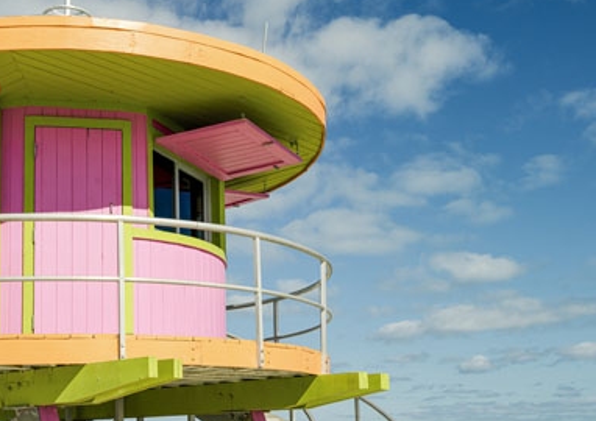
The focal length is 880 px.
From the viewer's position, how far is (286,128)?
1161 cm

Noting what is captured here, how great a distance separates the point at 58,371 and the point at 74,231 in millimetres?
1807

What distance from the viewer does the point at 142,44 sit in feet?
29.2

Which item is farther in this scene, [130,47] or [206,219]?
[206,219]

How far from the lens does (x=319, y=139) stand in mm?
12231

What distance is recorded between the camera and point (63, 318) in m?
8.95

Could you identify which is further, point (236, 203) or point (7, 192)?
point (236, 203)

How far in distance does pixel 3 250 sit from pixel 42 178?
0.91m

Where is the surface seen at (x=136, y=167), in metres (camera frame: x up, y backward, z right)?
(0.49, -9.94, -1.84)

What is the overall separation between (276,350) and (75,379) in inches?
89.3

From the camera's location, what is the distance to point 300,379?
32.8 ft

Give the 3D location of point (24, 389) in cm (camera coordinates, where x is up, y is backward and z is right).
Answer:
(-172, -817, -265)

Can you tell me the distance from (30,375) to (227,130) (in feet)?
12.4

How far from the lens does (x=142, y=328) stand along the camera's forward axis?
30.5 ft

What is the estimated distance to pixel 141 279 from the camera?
25.7 ft

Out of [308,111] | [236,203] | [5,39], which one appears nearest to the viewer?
[5,39]

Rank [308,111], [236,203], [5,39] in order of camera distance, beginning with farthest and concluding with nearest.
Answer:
[236,203], [308,111], [5,39]

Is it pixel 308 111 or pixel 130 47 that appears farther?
pixel 308 111

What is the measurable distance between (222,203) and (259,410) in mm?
2989

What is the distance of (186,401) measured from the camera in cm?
1084

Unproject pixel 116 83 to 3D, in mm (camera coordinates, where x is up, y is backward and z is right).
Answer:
(1365, -9478, -1961)

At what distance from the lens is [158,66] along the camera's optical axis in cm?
919

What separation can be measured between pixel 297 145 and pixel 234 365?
4.61m
